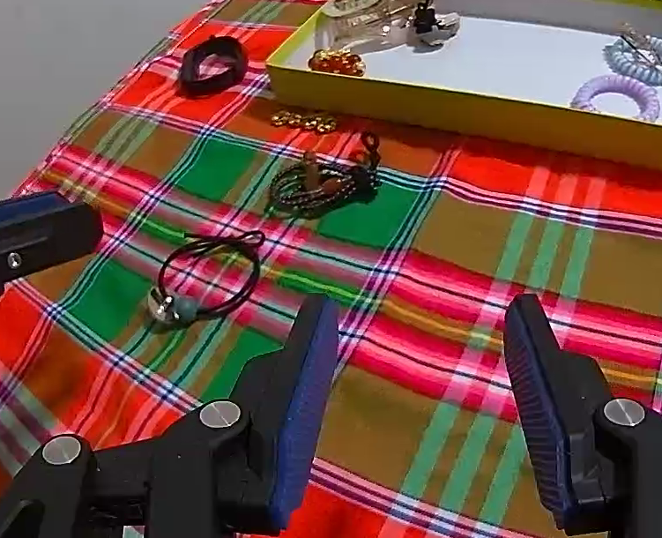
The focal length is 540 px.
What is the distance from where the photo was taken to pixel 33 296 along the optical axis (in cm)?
30.1

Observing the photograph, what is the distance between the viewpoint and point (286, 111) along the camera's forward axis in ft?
1.173

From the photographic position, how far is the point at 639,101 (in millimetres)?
282

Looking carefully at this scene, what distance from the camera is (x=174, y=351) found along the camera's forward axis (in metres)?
0.260

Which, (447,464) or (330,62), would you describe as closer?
(447,464)

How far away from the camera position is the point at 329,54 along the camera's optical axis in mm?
349

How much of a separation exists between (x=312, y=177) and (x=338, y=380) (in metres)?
0.122

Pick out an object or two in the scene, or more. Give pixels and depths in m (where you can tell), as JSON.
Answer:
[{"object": "yellow tray", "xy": [490, 119], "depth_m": 0.282}, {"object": "gold chain", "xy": [304, 119]}, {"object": "dark bead bracelet", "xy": [323, 186]}, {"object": "black band", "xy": [212, 66]}]

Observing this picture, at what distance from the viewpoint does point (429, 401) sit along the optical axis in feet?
0.707

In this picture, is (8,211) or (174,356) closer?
(8,211)

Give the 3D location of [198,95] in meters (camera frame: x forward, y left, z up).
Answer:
(0.396, 0.105, 0.129)

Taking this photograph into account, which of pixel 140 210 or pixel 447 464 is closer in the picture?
pixel 447 464

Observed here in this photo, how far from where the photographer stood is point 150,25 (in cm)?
92.3

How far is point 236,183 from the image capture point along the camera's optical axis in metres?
0.324

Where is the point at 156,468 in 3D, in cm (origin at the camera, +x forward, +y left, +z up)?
(7.5, 2.7, -3.0)

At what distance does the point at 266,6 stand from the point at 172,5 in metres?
0.576

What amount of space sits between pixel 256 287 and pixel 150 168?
0.141 m

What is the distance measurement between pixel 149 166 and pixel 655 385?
1.071 feet
